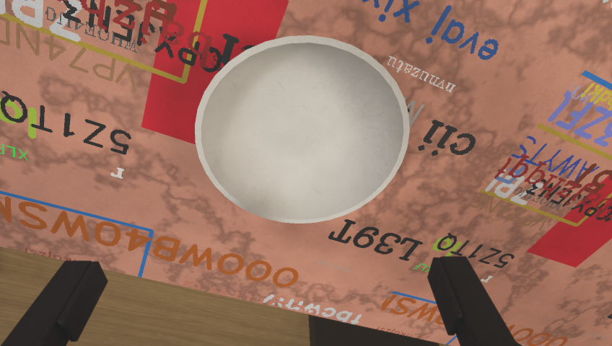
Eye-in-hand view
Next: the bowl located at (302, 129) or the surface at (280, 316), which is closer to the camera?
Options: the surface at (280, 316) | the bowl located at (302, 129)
the bowl located at (302, 129)
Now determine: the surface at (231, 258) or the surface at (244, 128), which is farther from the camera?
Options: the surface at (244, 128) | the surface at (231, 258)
the surface at (231, 258)
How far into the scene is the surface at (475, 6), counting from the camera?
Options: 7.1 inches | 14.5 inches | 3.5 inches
7.1 inches
